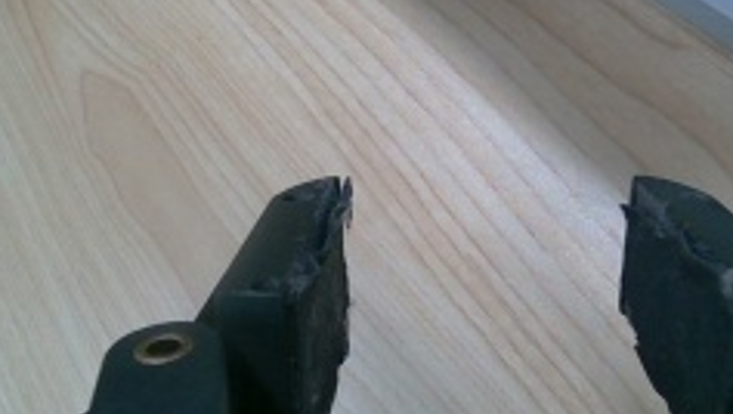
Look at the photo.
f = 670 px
(1) what is distance of pixel [465, 205] to the camera
(in centimeters) A rough figure will do.
Solution: 17 cm.
(2) what is distance of pixel [307, 75] to the camera
(in centimeters) A rough figure will do.
Solution: 20 cm.
(3) what is distance of pixel [317, 20] to the camera
(in centimeters) A rough figure will do.
Solution: 21 cm.
(4) what is distance of pixel [700, 183] to the camera
(in centimeters) A rough figure will do.
Solution: 15 cm.
